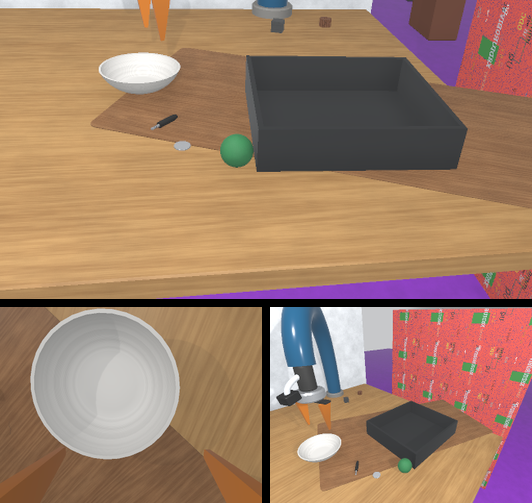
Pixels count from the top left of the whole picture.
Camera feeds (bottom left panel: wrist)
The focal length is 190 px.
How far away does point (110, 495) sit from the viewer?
8.21 inches

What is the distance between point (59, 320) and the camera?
6.91 inches

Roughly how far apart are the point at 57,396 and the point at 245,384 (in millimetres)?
172

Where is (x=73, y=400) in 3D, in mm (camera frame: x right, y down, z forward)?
(-55, -5, 182)

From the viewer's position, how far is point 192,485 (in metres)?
0.20

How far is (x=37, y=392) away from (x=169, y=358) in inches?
4.38

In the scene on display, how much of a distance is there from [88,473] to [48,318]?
0.525 feet

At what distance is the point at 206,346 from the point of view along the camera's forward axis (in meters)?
0.17

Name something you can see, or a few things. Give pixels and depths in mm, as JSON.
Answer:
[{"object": "bowl", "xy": [104, 384], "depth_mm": 179}]

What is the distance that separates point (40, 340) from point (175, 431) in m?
0.16

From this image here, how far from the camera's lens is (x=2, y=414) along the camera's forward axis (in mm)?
201

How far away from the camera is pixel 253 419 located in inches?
6.96

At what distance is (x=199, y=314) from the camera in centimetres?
16.2

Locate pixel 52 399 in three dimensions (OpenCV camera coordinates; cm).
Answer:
(-7.0, -0.5, 17.1)

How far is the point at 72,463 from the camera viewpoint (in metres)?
0.20
